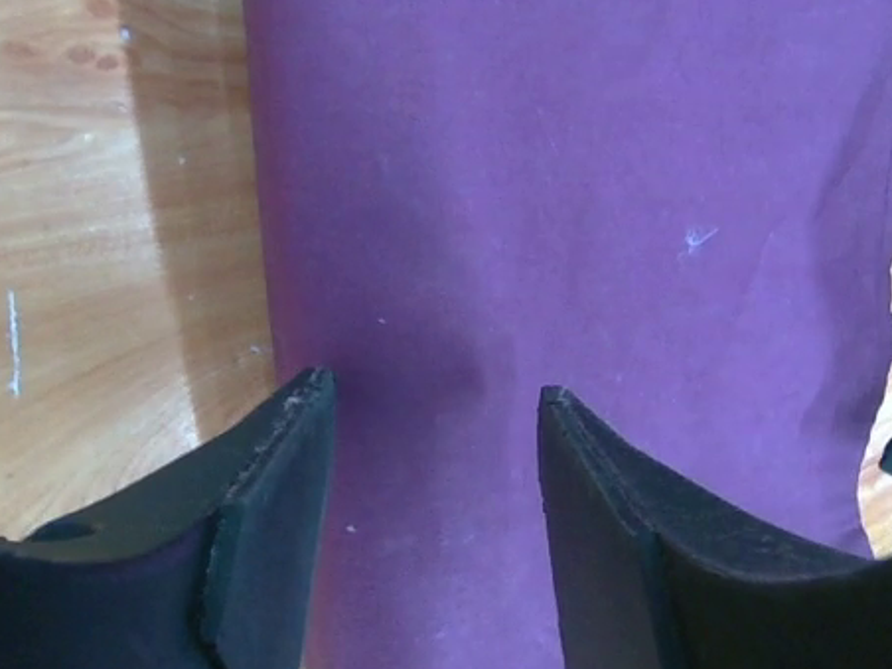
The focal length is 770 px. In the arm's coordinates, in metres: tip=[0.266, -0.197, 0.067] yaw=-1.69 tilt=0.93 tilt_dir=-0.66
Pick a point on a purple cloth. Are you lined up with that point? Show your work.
Purple cloth: at (585, 70)
Spot straight below the gripper: (404, 384)
Error right in the picture ~ 0.043 m
Error up in the picture ~ 0.068 m
Picture right, in the arm's axes = (cos(yaw), sin(yaw)) = (cos(-1.69), sin(-1.69)) = (-0.119, -0.993)
Picture up, in the arm's axes = (-sin(yaw), cos(yaw)) = (0.993, -0.119)
Move = error right * picture right + error up * picture up = 0.043 * (-0.119, -0.993) + 0.068 * (0.993, -0.119) = (0.062, -0.051) m
New position = tip + move = (0.266, -0.197) + (0.062, -0.051) = (0.328, -0.248) m
Length of the move = sqrt(0.062**2 + (-0.051)**2) = 0.080 m
Lined up (within 0.02 m)? 0.080 >= 0.02, so no
